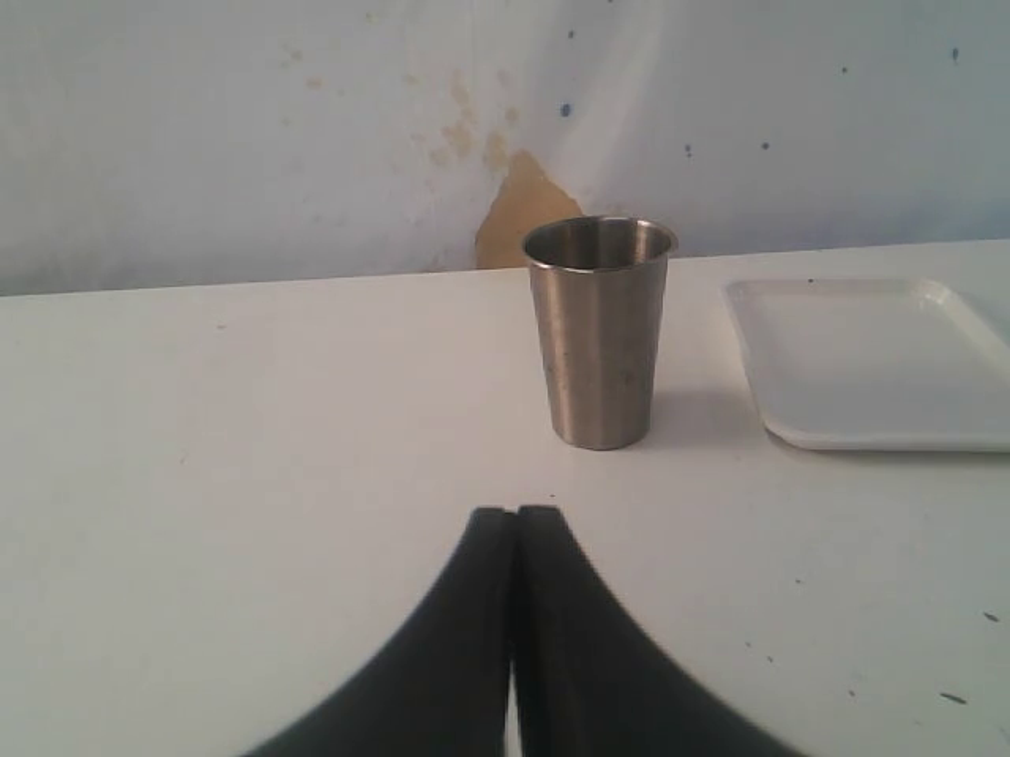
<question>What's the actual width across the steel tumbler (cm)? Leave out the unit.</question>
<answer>6.9</answer>
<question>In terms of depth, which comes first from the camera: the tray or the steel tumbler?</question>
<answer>steel tumbler</answer>
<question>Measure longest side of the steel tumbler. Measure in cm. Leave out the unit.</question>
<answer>14.1</answer>
